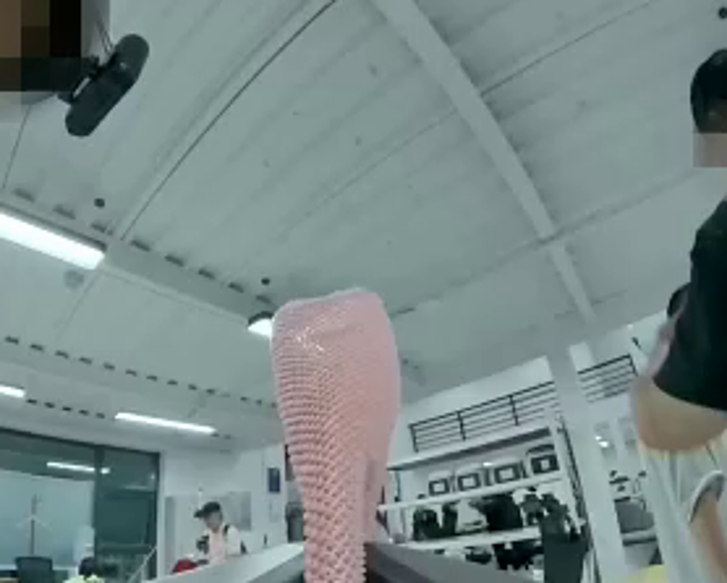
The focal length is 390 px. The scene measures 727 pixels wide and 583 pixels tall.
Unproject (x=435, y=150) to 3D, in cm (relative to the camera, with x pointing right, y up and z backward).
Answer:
(36.1, 71.3, -195.6)

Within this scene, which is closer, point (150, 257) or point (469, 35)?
point (469, 35)

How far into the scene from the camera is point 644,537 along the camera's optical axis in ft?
8.503

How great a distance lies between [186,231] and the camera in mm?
2176

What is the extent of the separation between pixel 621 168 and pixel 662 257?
54.53 inches

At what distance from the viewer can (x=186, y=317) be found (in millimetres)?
2908

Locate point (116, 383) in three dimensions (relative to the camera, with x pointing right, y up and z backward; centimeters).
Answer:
(-246.0, -86.2, -345.2)

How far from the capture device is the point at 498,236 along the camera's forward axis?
257.8 cm

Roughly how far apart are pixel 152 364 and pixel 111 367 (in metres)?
0.463

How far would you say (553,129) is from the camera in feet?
6.175

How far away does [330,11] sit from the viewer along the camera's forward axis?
1.357 m

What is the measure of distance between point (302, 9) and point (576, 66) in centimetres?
120.5

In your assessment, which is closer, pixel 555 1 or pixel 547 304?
pixel 555 1

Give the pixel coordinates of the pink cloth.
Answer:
(330, 453)

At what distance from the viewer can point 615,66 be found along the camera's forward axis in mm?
1585

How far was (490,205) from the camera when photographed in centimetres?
231.9

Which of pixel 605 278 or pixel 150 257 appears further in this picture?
pixel 605 278

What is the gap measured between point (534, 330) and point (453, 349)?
83.1cm
